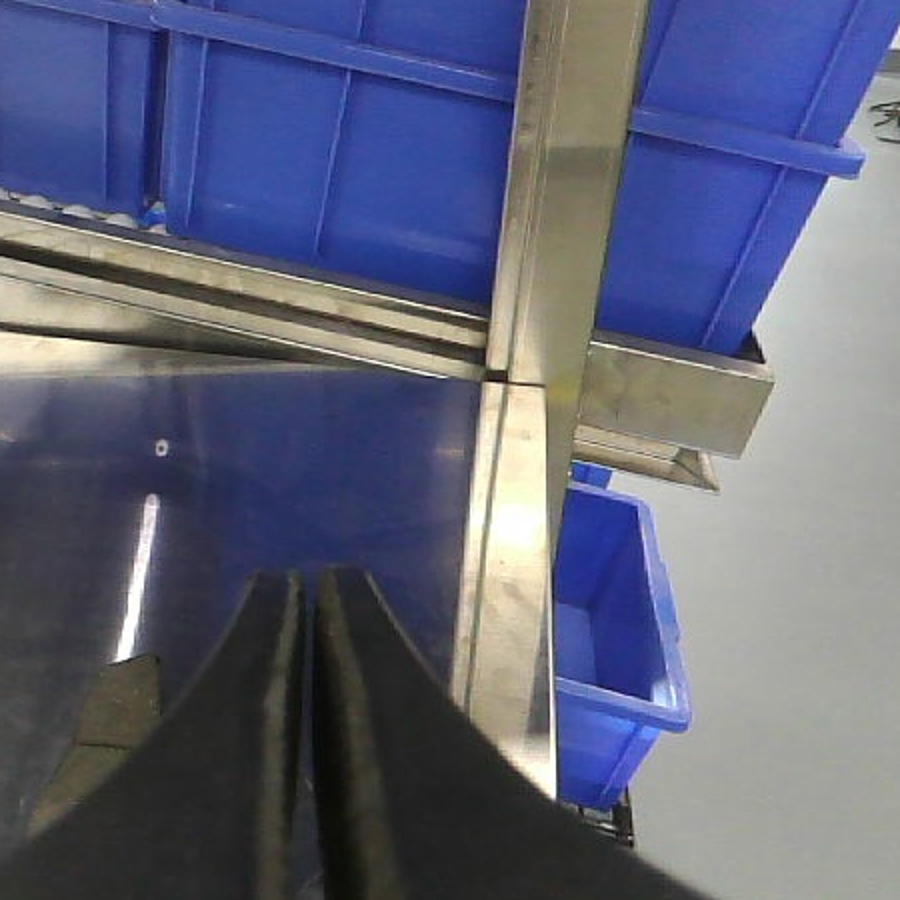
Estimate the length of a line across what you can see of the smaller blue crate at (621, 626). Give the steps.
Physical size ≈ 37.0 cm
Edge pixels: (618, 495), (625, 787)
Size in pixels = √((625 - 618)² + (787 - 495)²) = 292 px
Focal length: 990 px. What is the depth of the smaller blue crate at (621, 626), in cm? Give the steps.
Depth = focal length · physical size / size in pixels = 990 · 37.0 / 292 = 125.4 cm
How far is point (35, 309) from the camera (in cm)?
71.0
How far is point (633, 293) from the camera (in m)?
0.707
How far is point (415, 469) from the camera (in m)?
0.576
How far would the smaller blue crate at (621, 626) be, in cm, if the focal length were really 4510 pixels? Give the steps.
Depth = focal length · physical size / size in pixels = 4510 · 37.0 / 292 = 571.5 cm
